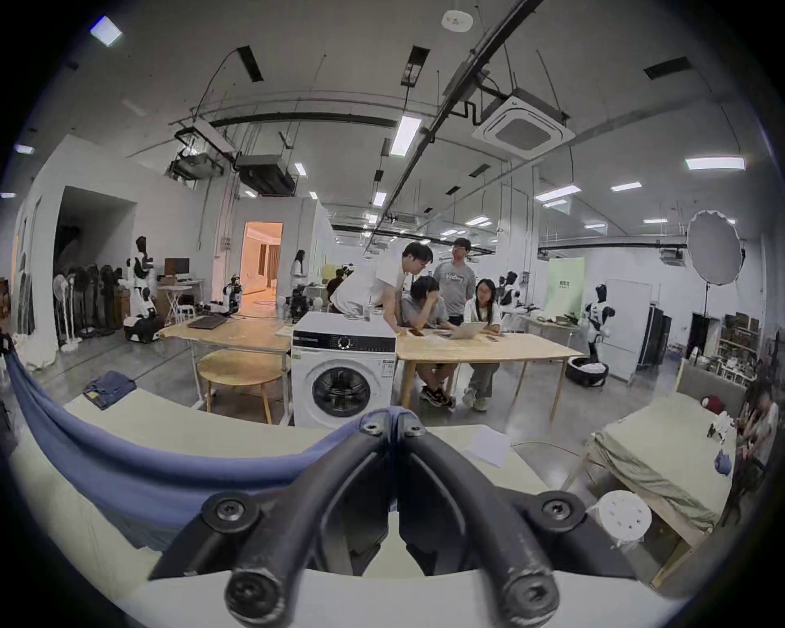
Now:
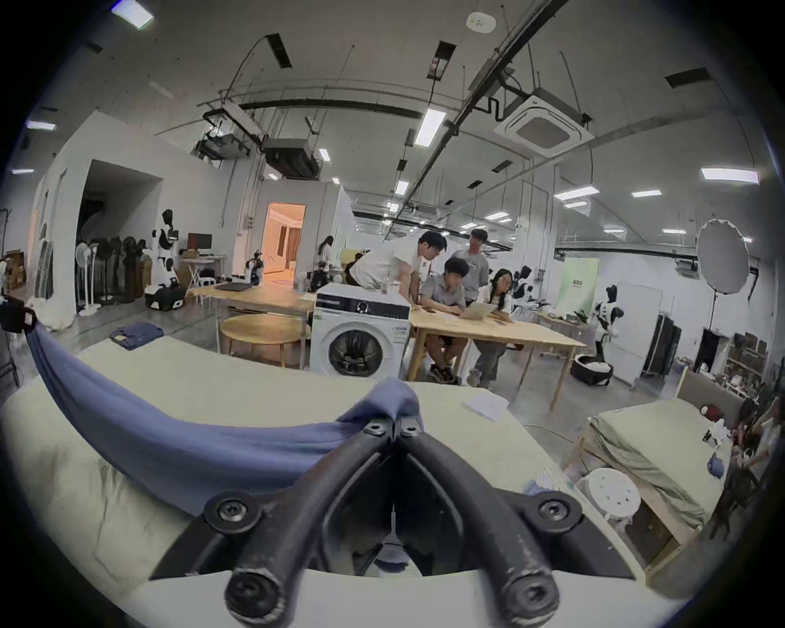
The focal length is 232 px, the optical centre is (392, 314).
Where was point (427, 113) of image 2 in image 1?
[402, 121]
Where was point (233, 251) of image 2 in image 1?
[212, 274]
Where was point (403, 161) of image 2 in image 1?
[379, 171]
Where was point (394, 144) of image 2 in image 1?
[370, 155]
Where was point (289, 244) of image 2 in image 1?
[269, 262]
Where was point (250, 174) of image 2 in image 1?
[225, 194]
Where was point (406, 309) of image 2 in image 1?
[392, 340]
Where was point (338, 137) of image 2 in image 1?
[313, 151]
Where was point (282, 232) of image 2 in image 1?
[262, 250]
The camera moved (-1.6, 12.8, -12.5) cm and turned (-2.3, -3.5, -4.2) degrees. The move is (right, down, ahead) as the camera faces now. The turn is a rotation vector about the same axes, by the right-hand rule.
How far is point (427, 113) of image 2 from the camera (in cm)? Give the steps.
Match in image 1: (402, 121)
Lens distortion: too large to triangulate
Depth ≈ 250.8 cm
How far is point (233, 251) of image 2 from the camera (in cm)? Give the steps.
Match in image 1: (212, 274)
Lens distortion: too large to triangulate
Depth ≈ 484.0 cm
